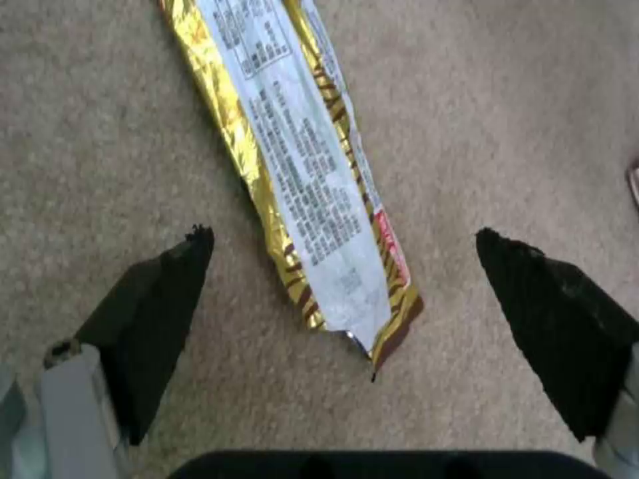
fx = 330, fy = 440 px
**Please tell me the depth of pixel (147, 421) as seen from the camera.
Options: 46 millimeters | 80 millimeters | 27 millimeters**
80 millimeters

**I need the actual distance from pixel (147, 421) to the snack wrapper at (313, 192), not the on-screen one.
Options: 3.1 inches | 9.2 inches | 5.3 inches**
3.1 inches

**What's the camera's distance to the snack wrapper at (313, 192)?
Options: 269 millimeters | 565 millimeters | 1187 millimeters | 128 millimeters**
128 millimeters

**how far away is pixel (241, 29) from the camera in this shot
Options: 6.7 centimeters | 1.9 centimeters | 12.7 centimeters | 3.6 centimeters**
12.7 centimeters

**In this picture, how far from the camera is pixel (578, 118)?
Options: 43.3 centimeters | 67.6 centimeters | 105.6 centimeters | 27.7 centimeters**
27.7 centimeters

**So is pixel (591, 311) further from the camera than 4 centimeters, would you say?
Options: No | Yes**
Yes

